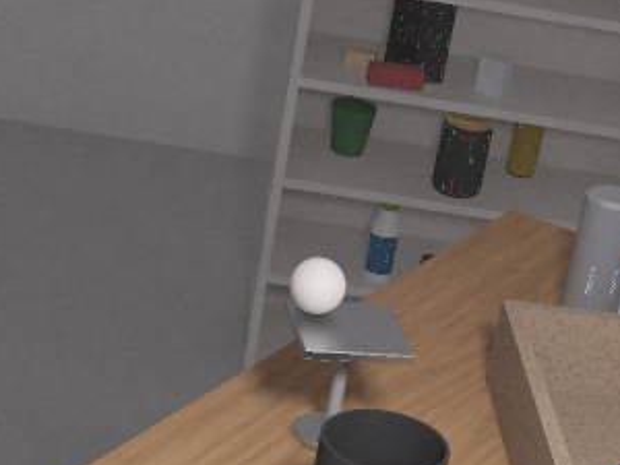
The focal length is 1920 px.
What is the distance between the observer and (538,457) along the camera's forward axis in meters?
1.391

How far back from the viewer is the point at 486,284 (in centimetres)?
180.6

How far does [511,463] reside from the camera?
147.6cm

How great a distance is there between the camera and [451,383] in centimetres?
160.4

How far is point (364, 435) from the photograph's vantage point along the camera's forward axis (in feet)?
4.392

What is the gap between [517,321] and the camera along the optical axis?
5.093 ft

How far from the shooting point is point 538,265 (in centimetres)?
186.8
